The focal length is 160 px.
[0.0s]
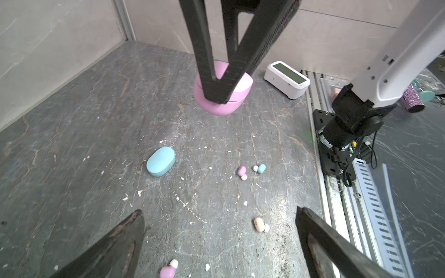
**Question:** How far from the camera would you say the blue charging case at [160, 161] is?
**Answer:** I'd estimate 31 centimetres.

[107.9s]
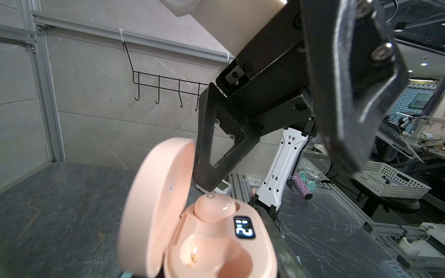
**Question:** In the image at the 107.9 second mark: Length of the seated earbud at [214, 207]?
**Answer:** It measures roughly 2 centimetres.

